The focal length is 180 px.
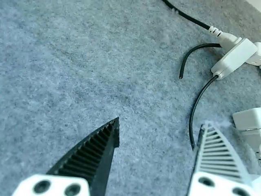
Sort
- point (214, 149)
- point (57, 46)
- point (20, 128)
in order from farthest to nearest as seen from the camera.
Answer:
point (57, 46) → point (20, 128) → point (214, 149)

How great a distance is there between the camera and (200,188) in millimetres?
70

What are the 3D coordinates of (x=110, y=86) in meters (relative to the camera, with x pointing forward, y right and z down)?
(0.173, -0.019, -0.012)

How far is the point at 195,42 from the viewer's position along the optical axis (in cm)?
23.5

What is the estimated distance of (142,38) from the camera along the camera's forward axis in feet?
0.680

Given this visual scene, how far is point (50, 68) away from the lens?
6.29 inches

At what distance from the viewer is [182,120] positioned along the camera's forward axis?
188 mm

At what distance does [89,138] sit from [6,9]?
0.487 feet

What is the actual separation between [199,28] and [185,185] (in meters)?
0.196

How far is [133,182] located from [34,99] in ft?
0.342

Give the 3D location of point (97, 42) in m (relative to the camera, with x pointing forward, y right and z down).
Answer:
(0.185, -0.033, -0.056)

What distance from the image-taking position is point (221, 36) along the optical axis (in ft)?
0.743

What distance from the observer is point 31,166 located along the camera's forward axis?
0.430 ft

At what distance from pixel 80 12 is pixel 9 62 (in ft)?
0.283

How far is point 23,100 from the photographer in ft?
0.473

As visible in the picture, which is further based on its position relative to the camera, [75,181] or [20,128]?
[20,128]

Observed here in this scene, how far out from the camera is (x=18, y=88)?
146 millimetres

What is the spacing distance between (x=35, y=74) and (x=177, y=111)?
0.135 m

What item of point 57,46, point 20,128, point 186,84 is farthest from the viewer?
point 186,84

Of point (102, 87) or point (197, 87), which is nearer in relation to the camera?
point (102, 87)

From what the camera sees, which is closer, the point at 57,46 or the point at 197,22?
the point at 57,46

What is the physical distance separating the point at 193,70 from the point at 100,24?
0.116 meters

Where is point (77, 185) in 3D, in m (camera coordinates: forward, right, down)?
(0.073, -0.021, 0.034)
